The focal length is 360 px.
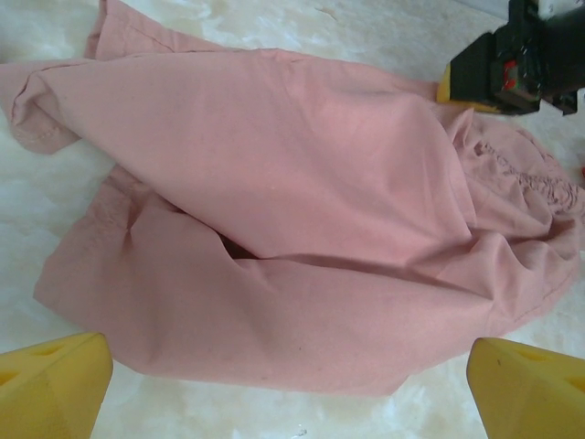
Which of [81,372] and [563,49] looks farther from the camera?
[563,49]

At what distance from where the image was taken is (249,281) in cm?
20.1

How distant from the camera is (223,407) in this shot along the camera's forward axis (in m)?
0.220

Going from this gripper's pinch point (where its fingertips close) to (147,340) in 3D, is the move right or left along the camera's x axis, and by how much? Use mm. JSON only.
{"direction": "left", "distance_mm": 74}

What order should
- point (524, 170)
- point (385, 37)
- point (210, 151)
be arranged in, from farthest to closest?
point (385, 37)
point (524, 170)
point (210, 151)

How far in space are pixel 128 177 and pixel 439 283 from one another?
0.230m

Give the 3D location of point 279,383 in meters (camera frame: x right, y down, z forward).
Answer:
(-0.004, 0.087, 0.193)

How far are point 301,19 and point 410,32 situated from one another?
160 mm

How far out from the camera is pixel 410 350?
0.216 meters

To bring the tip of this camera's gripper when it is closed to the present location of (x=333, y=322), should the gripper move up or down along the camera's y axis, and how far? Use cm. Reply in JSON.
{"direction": "down", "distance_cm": 2.2}

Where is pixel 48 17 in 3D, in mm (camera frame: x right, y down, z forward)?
(-186, -160, 278)

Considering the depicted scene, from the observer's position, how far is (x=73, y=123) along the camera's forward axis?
0.709ft

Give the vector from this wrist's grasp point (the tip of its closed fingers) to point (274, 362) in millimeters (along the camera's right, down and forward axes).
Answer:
(-7, 40, 96)

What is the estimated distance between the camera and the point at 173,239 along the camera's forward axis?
0.703ft

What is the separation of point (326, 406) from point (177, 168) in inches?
7.23

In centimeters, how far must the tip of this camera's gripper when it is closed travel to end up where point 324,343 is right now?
10.9

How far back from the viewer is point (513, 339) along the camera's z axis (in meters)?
0.323

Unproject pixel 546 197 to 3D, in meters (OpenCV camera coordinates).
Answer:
(0.258, -0.025, 0.353)

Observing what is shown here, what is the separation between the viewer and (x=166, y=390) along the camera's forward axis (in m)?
0.212

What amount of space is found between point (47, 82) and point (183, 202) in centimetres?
10.9

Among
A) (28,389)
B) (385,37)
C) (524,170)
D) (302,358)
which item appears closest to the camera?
(28,389)

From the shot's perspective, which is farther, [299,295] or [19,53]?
[19,53]

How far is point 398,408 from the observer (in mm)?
259

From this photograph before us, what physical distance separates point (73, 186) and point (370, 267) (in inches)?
8.33

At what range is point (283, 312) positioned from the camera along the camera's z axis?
0.643 feet

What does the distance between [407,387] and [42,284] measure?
25.4 cm

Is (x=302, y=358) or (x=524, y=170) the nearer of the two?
(x=302, y=358)
